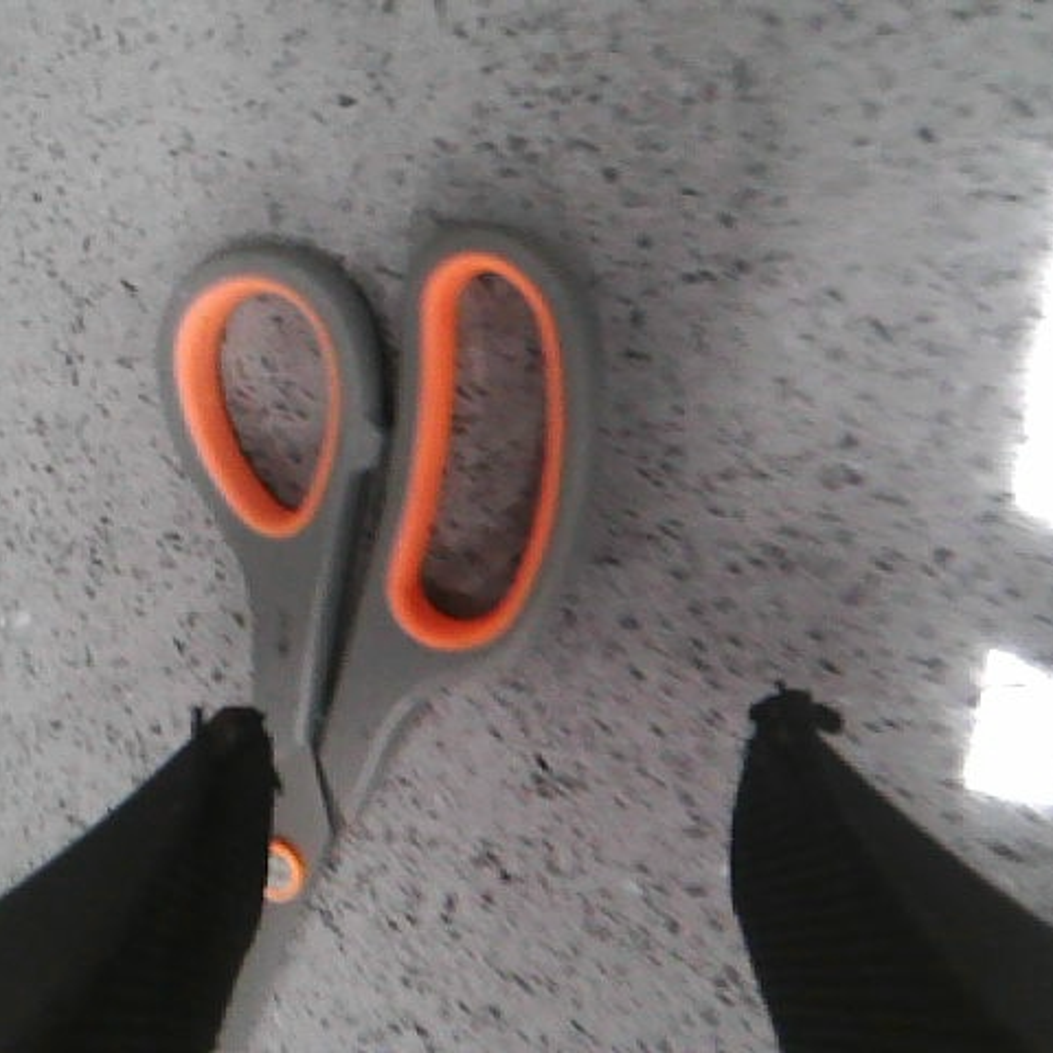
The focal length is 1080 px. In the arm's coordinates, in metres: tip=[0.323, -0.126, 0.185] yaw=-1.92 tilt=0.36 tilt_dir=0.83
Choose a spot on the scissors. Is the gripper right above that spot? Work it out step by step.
Scissors: pixel (354, 637)
Spot straight below the gripper: (635, 598)
Gap right in the picture ~ -0.047 m
Gap up in the picture ~ -0.011 m
Picture right, in the arm's axes = (cos(yaw), sin(yaw)) = (cos(-1.92), sin(-1.92)) = (-0.342, -0.940)
Picture up, in the arm's axes = (-sin(yaw), cos(yaw)) = (0.940, -0.342)
Move = gap right * picture right + gap up * picture up = -0.047 * (-0.342, -0.940) + (-0.011) * (0.940, -0.342) = (0.006, 0.048) m
Goal = tip + move = (0.323, -0.126) + (0.006, 0.048) = (0.329, -0.078) m
Distance to move = sqrt(0.006**2 + 0.048**2) = 0.048 m
Lined up (within 0.02 m)? 0.048 >= 0.02, so no
